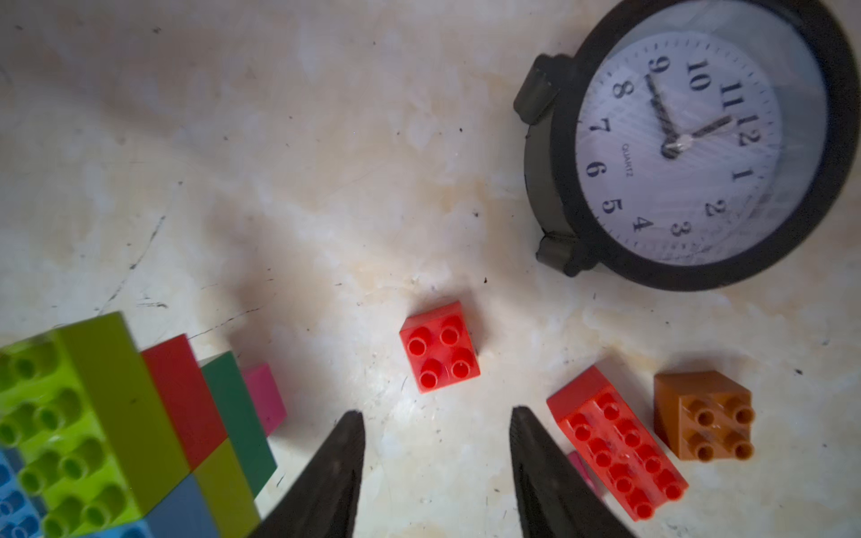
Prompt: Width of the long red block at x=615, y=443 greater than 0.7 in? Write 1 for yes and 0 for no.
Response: 1

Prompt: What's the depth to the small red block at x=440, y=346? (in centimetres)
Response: The camera is 14.6 cm from the small red block at x=440, y=346.

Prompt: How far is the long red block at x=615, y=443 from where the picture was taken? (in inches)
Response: I'd estimate 5.7 in.

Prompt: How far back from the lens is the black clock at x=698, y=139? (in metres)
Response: Maybe 0.119 m.

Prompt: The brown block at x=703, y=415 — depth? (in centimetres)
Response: Looks like 14.0 cm.

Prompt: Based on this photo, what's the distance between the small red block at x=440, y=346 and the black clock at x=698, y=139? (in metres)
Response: I'd say 0.134 m.

